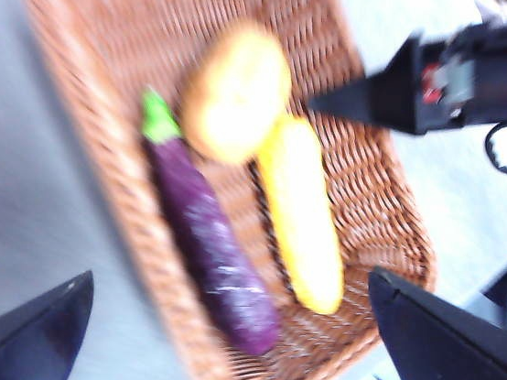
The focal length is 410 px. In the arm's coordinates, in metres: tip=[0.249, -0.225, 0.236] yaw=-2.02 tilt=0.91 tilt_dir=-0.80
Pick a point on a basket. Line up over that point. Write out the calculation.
Basket: pixel (140, 38)
Where the gripper would land: (112, 360)
Error right in the image: about -0.025 m, ignoring height (the point only appears right of the landing spot because of the viewpoint)
Error up in the image: about 0.204 m
Image right, in the arm's axes = (cos(yaw), sin(yaw)) = (cos(-2.02), sin(-2.02)) = (-0.434, -0.901)
Image up, in the arm's axes = (-sin(yaw), cos(yaw)) = (0.901, -0.434)
Move = error right * image right + error up * image up = -0.025 * (-0.434, -0.901) + 0.204 * (0.901, -0.434) = (0.195, -0.066) m
Goal = tip + move = (0.249, -0.225) + (0.195, -0.066) = (0.444, -0.291) m
Distance to move = sqrt(0.195^2 + (-0.066)^2) = 0.206 m
Lined up before the move (within 0.02 m)? 0.206 >= 0.02, so no
